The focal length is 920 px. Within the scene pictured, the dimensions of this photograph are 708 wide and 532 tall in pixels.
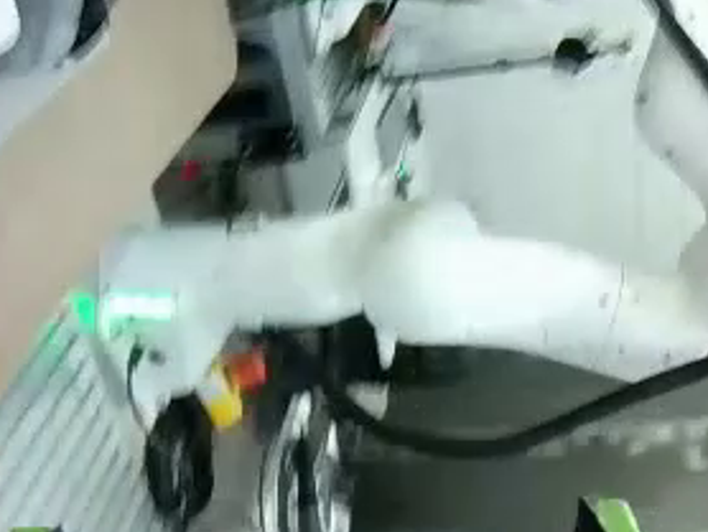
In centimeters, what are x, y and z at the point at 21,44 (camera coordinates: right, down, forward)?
(-17.9, -12.2, 46.7)

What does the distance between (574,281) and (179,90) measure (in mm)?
418

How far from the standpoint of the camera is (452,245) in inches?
33.66

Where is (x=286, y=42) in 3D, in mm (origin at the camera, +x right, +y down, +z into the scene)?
(-141, -485, 1944)

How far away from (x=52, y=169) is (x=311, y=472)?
0.754m

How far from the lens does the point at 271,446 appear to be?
46.81 inches

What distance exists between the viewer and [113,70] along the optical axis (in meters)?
0.725

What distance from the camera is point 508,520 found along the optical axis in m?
3.477

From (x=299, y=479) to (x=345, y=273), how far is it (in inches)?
17.79

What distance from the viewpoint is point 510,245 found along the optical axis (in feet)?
2.840

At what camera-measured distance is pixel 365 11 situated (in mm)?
2398

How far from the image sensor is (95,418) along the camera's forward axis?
3.087 ft

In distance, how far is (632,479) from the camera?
348.1cm

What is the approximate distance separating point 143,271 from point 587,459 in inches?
118.78

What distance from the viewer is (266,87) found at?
7.699 feet

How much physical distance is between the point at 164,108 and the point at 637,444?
321.5 centimetres

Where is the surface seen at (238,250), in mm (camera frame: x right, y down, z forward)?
(-119, -16, 941)

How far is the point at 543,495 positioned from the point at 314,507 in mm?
2493
